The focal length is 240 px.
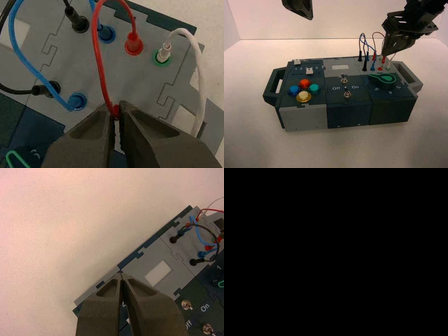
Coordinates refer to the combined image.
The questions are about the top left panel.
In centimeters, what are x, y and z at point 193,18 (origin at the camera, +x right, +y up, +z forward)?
(8.9, 7.2, 26.6)

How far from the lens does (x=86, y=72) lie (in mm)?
191

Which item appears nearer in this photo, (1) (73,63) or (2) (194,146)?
(2) (194,146)

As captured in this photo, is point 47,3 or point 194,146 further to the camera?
point 47,3

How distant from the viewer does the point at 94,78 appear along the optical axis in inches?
7.49

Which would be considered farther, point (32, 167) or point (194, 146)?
point (32, 167)

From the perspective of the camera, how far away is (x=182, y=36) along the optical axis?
18.3cm

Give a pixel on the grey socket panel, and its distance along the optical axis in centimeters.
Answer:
(131,81), 18.7 centimeters

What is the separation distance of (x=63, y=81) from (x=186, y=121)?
0.449 ft

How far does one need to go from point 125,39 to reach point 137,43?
0.019m

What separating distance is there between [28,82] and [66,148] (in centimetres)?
14.1

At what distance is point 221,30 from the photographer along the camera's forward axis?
0.863 feet

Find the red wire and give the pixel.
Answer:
(97, 52)

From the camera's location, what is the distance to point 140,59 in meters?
0.187

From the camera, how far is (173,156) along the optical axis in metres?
0.064

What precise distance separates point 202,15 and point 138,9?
4.38 inches

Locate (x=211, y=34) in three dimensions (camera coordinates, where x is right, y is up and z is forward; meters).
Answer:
(0.106, 0.054, 0.264)

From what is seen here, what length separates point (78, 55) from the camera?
0.192 metres

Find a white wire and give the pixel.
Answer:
(200,79)

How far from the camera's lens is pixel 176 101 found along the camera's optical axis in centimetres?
18.3
